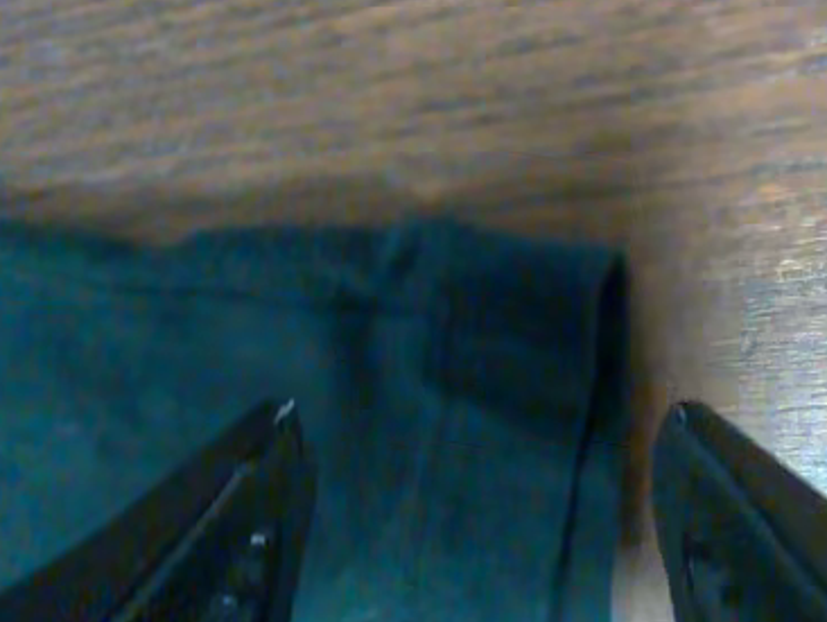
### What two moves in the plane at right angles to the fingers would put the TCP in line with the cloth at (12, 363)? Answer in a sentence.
Relative to where the gripper currently aims, the cloth lies 7.8 cm left and 0.6 cm up.

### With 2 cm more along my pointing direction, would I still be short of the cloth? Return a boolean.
true

